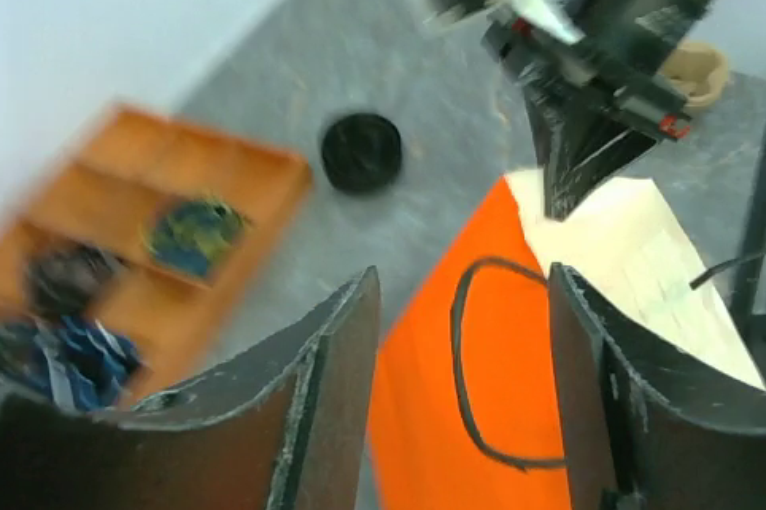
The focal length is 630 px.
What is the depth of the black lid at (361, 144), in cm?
72.5
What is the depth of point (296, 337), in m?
0.10
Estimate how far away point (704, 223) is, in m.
0.65
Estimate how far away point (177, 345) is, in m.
0.56
